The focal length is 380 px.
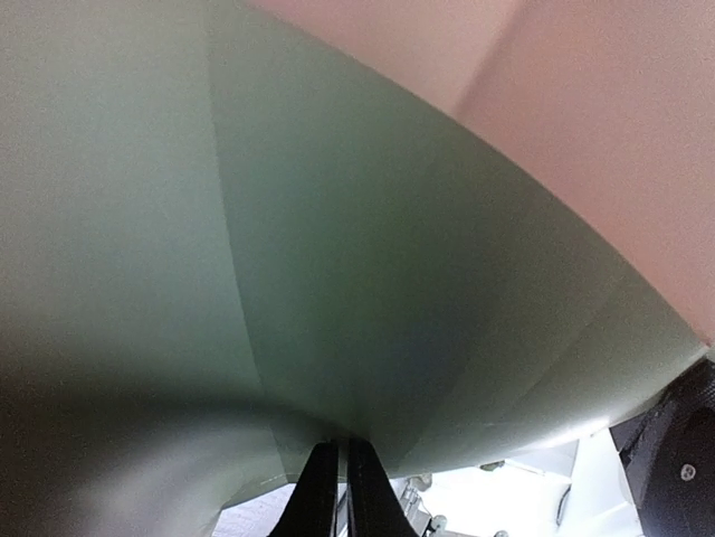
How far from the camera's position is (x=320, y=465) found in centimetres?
7.8

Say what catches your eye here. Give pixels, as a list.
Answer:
- paper [336, 224]

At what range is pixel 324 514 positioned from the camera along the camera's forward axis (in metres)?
0.06
